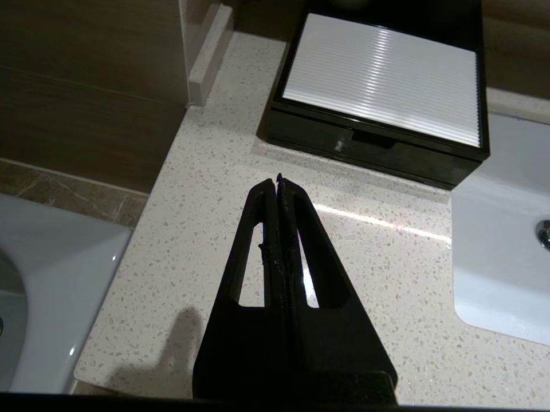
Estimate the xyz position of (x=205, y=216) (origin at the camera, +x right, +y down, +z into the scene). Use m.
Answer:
(-0.070, 0.010, 0.373)

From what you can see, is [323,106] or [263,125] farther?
[263,125]

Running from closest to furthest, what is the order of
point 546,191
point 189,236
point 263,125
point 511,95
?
1. point 189,236
2. point 263,125
3. point 511,95
4. point 546,191

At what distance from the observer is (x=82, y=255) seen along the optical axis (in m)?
0.567

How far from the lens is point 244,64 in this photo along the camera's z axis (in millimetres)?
486

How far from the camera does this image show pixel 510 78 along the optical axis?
523mm

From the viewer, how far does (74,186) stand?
2.149 ft

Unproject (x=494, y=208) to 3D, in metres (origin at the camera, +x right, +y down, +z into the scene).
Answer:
(0.338, 0.004, 0.599)

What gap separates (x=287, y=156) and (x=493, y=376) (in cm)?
28.3

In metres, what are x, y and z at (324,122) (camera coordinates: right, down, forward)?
(0.049, -0.084, 0.376)

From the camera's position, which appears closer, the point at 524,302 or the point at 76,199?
the point at 524,302

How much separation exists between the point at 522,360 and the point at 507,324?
189 millimetres

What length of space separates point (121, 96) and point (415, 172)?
1.161 ft

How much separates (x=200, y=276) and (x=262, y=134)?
0.182 meters

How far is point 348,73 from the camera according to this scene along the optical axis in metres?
0.399

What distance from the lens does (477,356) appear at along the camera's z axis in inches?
13.35

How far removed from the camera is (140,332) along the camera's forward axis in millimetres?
313

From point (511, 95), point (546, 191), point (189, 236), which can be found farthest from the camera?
point (546, 191)

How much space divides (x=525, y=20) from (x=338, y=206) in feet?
1.247

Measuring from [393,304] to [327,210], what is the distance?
0.364 feet

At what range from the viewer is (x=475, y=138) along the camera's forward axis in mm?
374

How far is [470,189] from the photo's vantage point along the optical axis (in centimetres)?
60.3

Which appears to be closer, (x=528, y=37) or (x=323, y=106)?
(x=323, y=106)
